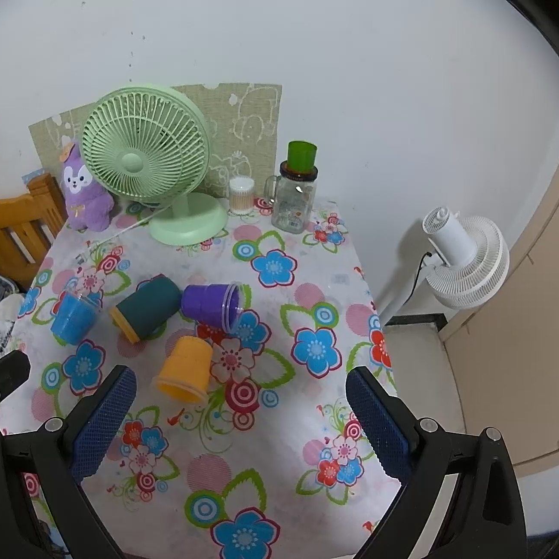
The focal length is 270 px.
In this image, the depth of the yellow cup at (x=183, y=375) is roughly 12.2 inches.
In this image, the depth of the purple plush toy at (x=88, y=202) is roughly 20.2 inches.
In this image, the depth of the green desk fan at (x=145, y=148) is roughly 12.5 inches.
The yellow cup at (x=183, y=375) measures 2.4 inches across.
